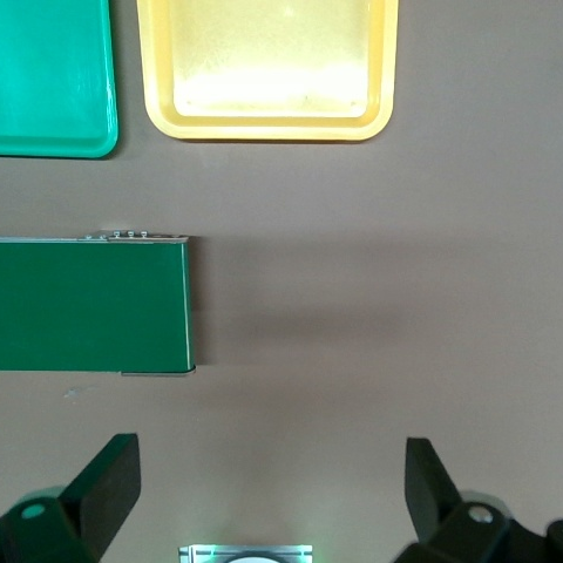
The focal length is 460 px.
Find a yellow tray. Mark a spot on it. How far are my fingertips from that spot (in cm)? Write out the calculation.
Where the fingertips would meet: at (276, 448), depth ≈ 16.4 cm
Yellow tray: at (237, 69), depth ≈ 49.8 cm
Ahead = object depth − fingertip depth = 49.8 − 16.4 = 33.4 cm
Right of the fingertips ≈ -6.6 cm
Down from the fingertips ≈ -29.5 cm
Straight-line distance = √(ahead² + right² + down²) = √(33.4² + (-6.6)² + (-29.5)²) = 45.0 cm
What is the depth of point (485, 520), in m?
0.101
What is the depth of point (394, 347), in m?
0.587
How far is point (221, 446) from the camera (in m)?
0.623
